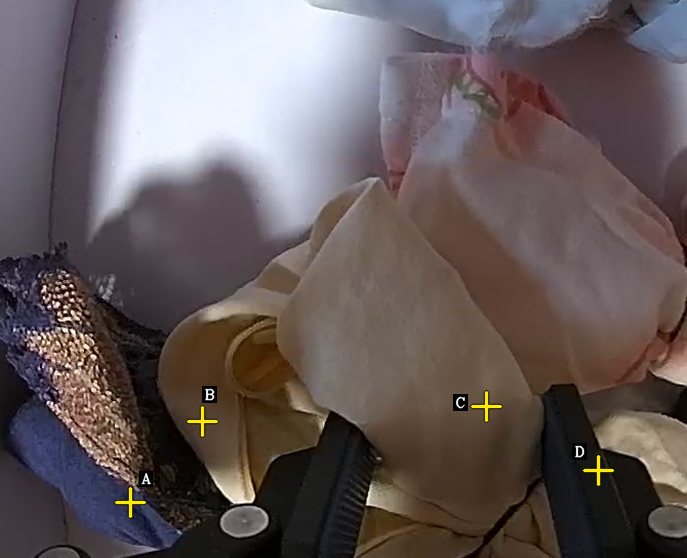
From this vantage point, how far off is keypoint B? The depth is 13.8cm.
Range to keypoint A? It's about 16.5cm away.
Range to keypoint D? I'd say 8.5cm.
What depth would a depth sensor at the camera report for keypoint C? I'd say 11.0cm.
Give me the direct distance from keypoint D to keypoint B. About 8.7cm.
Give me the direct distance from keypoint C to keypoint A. Roughly 11.0cm in a straight line.
